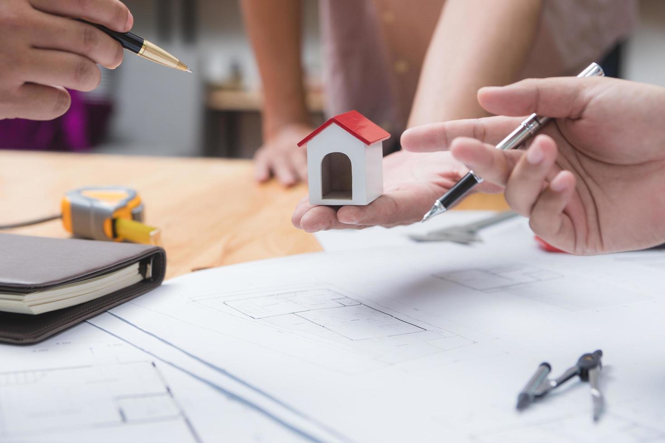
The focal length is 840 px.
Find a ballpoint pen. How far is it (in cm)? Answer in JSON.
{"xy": [505, 145], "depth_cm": 49.8}
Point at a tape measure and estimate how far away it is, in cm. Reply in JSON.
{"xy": [107, 215], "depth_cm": 64.9}
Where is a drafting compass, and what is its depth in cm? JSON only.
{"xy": [548, 384], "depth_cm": 41.9}
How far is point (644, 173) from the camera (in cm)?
50.1
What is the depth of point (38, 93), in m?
0.575
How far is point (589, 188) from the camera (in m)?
0.516
